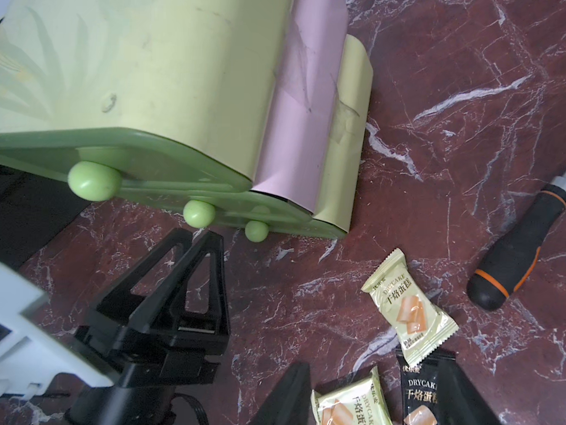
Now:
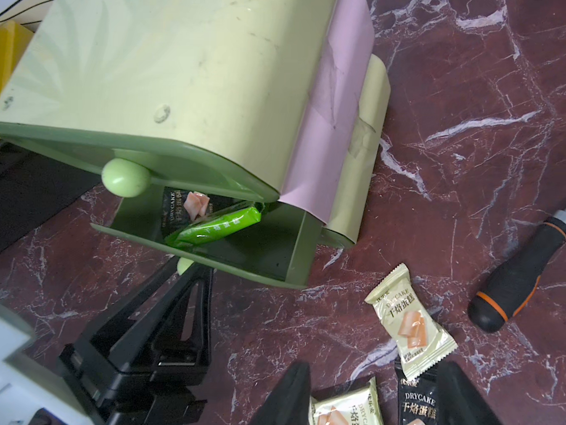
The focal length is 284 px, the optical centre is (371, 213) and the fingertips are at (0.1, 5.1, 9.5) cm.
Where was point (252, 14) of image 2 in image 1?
out of view
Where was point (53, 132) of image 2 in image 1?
[9, 139]
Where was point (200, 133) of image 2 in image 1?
[148, 118]
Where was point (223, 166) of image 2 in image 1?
[181, 153]
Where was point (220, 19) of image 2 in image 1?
out of view
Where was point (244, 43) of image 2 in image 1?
[189, 18]
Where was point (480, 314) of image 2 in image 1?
[479, 292]
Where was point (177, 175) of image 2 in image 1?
[150, 175]
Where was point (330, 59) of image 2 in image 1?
[297, 38]
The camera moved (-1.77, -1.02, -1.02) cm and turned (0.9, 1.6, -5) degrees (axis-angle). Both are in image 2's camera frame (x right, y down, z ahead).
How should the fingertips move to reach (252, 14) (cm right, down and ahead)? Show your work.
Match in image 1: out of view, so can't triangulate
Depth ≈ 14.7 cm
Right of the camera ≈ -6.2 cm
Down from the camera ≈ -9.6 cm
From the fingertips = (right, down, depth) − fingertips = (-6.2, -9.6, 14.7) − (0.1, 5.1, 9.5) = (-6.3, -14.7, 5.2) cm
Between the fingers? no
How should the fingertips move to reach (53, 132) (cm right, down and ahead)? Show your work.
Match in image 1: (9, 139)
Lens distortion: small
Without the rotation = (9, 139) rotated by (-0.9, -1.6, 5) degrees = (-3, 109)
Shift in x = -3 − 53 = -56 px
Pixels from centre = -3 − 371 = -374 px
Depth = (focal length × move right − pixels from centre × move ahead) / shift = (284 × (-1.77) − (-374) × (-1.02)) / (-56) = (-502.68 − 381.48) / (-56) = -884.16 / (-56) = 15.8 cm
Right of the camera ≈ -17.8 cm
Down from the camera ≈ -4.2 cm
From the fingertips = (right, down, depth) − fingertips = (-17.8, -4.2, 15.8) − (0.1, 5.1, 9.5) = (-17.9, -9.3, 6.3) cm
Between the fingers? no
